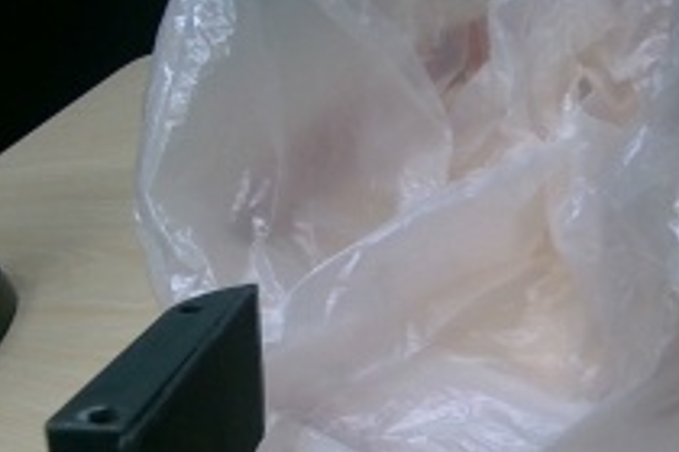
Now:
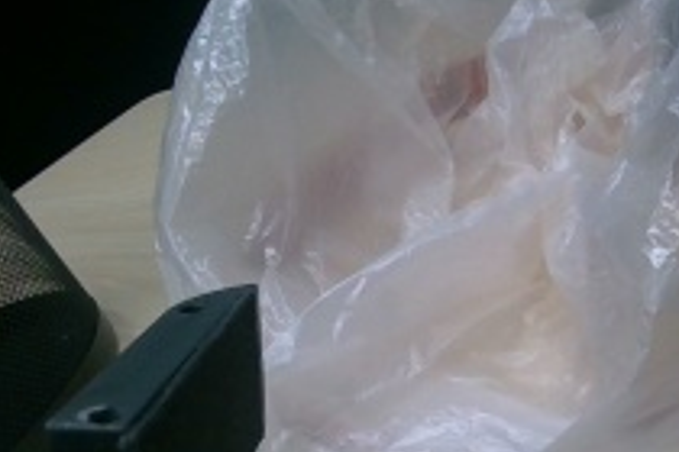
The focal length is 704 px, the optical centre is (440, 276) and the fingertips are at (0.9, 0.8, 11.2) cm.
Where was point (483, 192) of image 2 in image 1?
[482, 161]
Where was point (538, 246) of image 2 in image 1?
[542, 219]
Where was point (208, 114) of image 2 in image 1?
[191, 74]
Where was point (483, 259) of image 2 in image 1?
[484, 232]
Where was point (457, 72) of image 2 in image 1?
[456, 35]
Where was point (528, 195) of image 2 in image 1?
[532, 164]
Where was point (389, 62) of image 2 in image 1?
[385, 23]
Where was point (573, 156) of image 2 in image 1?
[580, 124]
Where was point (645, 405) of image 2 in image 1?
[666, 393]
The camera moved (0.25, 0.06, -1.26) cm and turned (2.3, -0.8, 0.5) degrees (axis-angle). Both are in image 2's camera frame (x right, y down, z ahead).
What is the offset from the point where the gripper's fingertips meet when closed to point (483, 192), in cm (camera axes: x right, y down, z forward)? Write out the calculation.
Same point in image 1: (482, 161)
Lens distortion: small
Corrected for the turn = (482, 161) rotated by (-2.3, 0.8, -0.5) degrees = (491, 189)
Disparity in x = 491 - 483 = 8 px, too small to triangulate
Depth ≈ 30.8 cm
Right of the camera = (x - centre x) * depth / focal length = (483 - 440) * 30.8 / 704 = 1.9 cm
Down from the camera = (y - centre y) * depth / focal length = (192 - 276) * 30.8 / 704 = -3.7 cm
From the fingertips = (right, down, depth) - fingertips = (1.9, -3.7, 30.8) - (0.9, 0.8, 11.2) = (1.0, -4.5, 19.6) cm
Between the fingers? no
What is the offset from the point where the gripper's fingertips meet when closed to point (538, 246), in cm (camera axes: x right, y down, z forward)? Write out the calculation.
Same point in image 1: (542, 219)
Lens distortion: small
Corrected for the turn = (542, 219) rotated by (-2.3, 0.8, -0.5) degrees = (551, 246)
Disparity in x = 551 - 538 = 13 px
Pixels from centre = 551 - 440 = 111 px
Depth = (focal length * move right - pixels from centre * move ahead) / disparity = (704 * 0.25 - 111 * (-1.26)) / 13 = (176 - (-139.86)) / 13 = 315.86 / 13 = 24.3 cm
Right of the camera = (x - centre x) * depth / focal length = (538 - 440) * 24.3 / 704 = 3.4 cm
Down from the camera = (y - centre y) * depth / focal length = (246 - 276) * 24.3 / 704 = -1.0 cm
From the fingertips = (right, down, depth) - fingertips = (3.4, -1.0, 24.3) - (0.9, 0.8, 11.2) = (2.5, -1.8, 13.1) cm
Between the fingers? no
